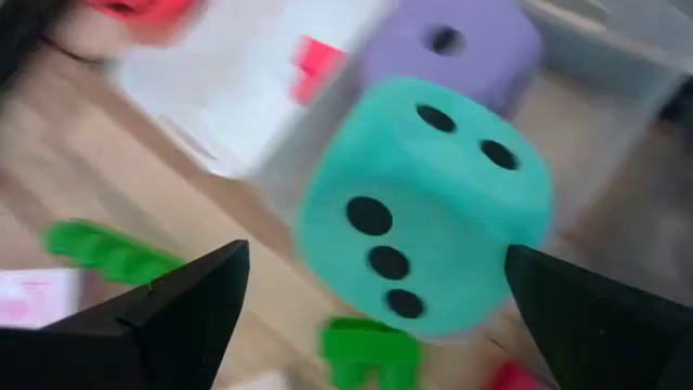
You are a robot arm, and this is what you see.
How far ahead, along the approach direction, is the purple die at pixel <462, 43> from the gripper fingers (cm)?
10.0cm
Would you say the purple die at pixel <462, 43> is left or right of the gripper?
right
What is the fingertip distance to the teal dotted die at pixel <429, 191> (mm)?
25mm
